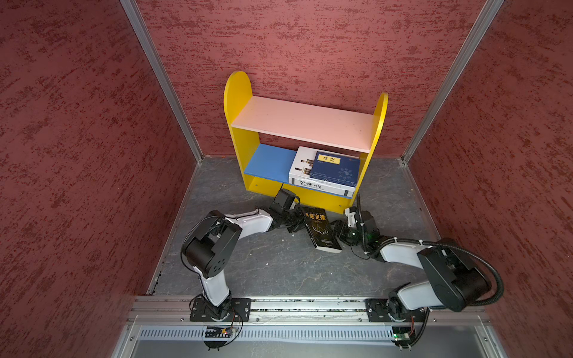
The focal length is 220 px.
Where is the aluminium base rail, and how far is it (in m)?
(306, 320), 0.742 m
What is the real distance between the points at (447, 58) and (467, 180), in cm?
50.0
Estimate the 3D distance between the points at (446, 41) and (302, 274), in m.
1.06
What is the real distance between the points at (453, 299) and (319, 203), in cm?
63.6
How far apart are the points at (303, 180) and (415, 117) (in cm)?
68.2
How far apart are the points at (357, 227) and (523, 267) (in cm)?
47.6
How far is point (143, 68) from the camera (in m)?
0.82
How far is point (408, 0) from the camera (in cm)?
72.6
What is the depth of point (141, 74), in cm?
80.6
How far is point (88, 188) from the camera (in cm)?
59.2
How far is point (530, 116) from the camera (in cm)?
62.4
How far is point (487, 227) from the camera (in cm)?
75.3
